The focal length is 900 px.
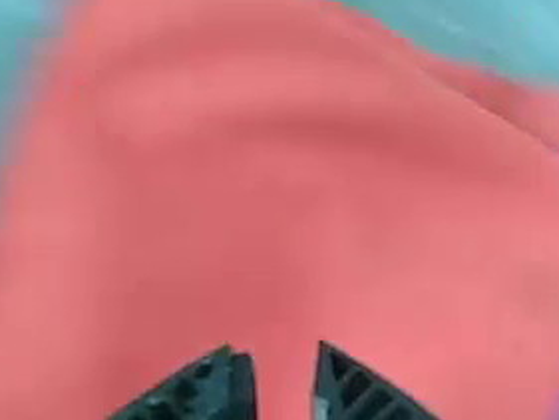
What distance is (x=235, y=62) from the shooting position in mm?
256

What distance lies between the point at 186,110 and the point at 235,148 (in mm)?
18

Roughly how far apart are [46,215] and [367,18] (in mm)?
111

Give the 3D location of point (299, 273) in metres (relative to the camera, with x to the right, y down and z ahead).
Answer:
(0.006, 0.019, 0.266)

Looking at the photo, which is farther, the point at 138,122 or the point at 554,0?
the point at 554,0

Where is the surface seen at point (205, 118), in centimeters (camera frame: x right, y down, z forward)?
(-2.1, -2.6, 25.5)

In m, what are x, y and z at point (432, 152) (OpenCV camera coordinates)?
(0.046, -0.017, 0.273)

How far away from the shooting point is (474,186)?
27.8 centimetres

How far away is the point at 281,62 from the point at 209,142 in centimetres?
3.0

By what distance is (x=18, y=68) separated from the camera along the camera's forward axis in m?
0.24

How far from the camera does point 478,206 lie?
27.9 cm

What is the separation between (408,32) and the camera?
27.9cm

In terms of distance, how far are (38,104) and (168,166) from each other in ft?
0.13

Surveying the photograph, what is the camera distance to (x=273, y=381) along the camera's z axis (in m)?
0.27

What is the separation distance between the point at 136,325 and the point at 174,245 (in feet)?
0.08

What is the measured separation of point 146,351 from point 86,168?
5.4cm

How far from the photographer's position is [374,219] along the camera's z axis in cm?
27.1

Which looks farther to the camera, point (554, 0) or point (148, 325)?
point (554, 0)

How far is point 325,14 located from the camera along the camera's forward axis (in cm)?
26.5

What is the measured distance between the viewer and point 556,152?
0.29 metres
